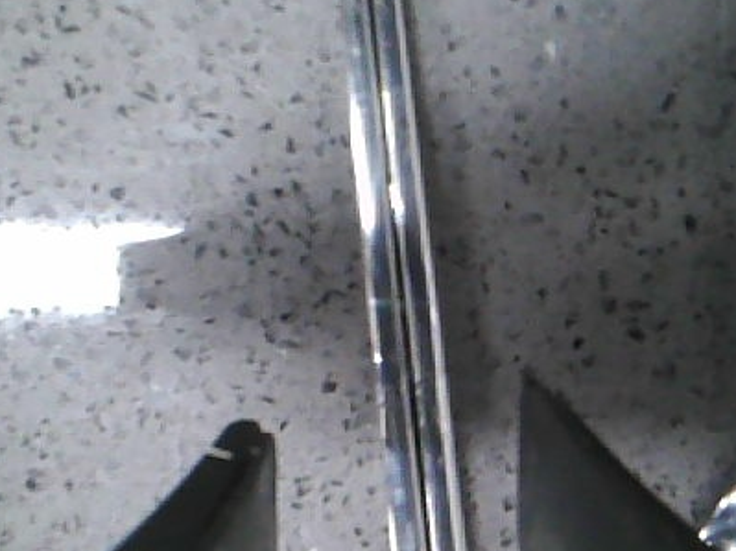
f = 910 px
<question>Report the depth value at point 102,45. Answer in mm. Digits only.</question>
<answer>145</answer>
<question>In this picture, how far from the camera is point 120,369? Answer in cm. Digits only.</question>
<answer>15.8</answer>
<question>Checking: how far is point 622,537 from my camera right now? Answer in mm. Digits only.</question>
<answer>84</answer>
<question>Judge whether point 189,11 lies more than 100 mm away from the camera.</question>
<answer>Yes</answer>
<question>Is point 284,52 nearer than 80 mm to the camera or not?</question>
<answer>No</answer>
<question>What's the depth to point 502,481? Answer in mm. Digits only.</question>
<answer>163</answer>
